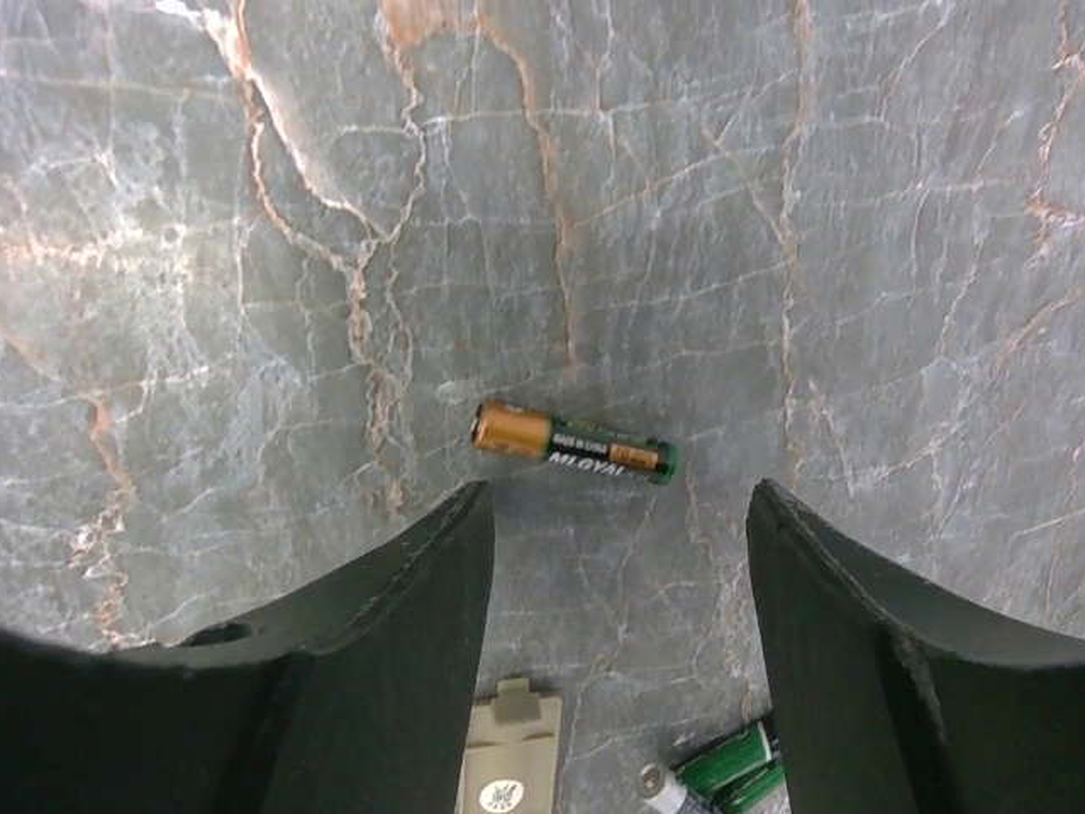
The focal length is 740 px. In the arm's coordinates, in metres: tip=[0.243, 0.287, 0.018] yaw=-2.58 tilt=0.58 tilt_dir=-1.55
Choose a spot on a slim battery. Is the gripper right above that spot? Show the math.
Slim battery: at (512, 431)
Spot straight below the gripper: (610, 478)
Error right in the image ≈ -0.019 m
Error up in the image ≈ 0.014 m
Image right, in the arm's axes = (cos(yaw), sin(yaw)) = (cos(-2.58), sin(-2.58)) = (-0.846, -0.533)
Image up, in the arm's axes = (-sin(yaw), cos(yaw)) = (0.533, -0.846)
Move = error right × image right + error up × image up = -0.019 × (-0.846, -0.533) + 0.014 × (0.533, -0.846) = (0.024, -0.002) m
New position = tip + move = (0.243, 0.287) + (0.024, -0.002) = (0.267, 0.285) m
Length of the move = √(0.024² + (-0.002)²) = 0.024 m
Lined up (within 0.02 m)? 0.024 ≥ 0.02, so no
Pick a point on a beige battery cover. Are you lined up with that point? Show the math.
Beige battery cover: at (512, 738)
Spot straight below the gripper: (610, 478)
Error right in the image ≈ -0.024 m
Error up in the image ≈ -0.069 m
Image right, in the arm's axes = (cos(yaw), sin(yaw)) = (cos(-2.58), sin(-2.58)) = (-0.846, -0.533)
Image up, in the arm's axes = (-sin(yaw), cos(yaw)) = (0.533, -0.846)
Move = error right × image right + error up × image up = -0.024 × (-0.846, -0.533) + (-0.069) × (0.533, -0.846) = (-0.016, 0.071) m
New position = tip + move = (0.243, 0.287) + (-0.016, 0.071) = (0.227, 0.358) m
Length of the move = √((-0.016)² + 0.071²) = 0.073 m
Lined up (within 0.02 m)? 0.073 ≥ 0.02, so no
